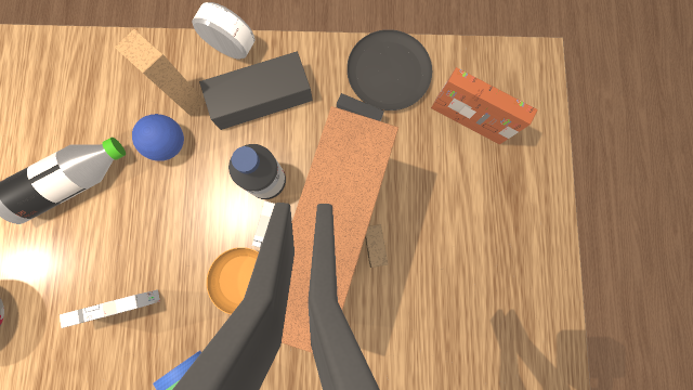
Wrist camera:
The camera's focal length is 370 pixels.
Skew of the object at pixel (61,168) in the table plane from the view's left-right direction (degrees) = 31
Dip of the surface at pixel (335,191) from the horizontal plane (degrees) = 0
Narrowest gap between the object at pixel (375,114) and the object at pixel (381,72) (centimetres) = 0.6
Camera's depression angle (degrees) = 82
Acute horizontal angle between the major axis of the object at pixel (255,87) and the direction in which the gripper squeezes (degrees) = 20
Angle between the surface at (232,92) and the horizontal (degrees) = 0
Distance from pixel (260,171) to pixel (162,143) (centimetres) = 16.3
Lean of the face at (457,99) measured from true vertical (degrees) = 0
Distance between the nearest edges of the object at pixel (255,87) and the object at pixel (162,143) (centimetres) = 4.8
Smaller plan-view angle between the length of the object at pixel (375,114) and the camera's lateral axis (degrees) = 23
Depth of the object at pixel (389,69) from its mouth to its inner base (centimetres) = 1.1
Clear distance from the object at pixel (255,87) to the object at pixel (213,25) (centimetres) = 2.5
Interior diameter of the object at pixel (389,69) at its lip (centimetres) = 13.1
